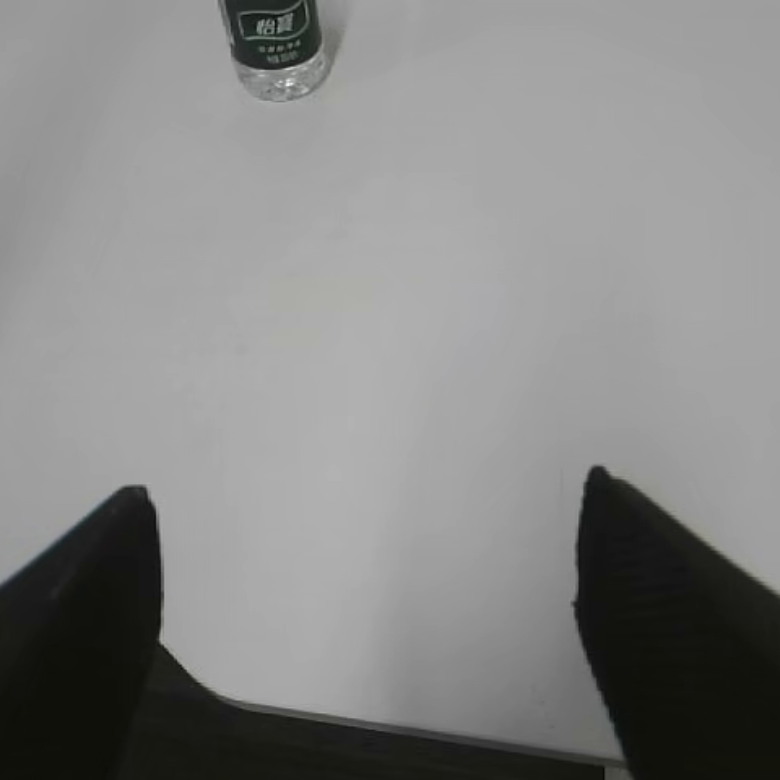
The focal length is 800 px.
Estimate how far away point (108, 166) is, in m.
0.499
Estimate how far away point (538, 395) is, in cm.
38.5
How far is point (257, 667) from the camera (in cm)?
32.4
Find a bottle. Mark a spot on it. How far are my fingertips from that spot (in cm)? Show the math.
Where the fingertips would meet: at (368, 527), depth: about 12.1 cm
Bottle: at (280, 57), depth: about 49.6 cm
Ahead = object depth - fingertip depth = 49.6 - 12.1 = 37.5 cm
Right of the fingertips: about -5.8 cm
Down from the fingertips: about -21.3 cm
Straight-line distance = sqrt(ahead^2 + right^2 + down^2) = sqrt(37.5^2 + (-5.8)^2 + (-21.3)^2) = 43.5 cm
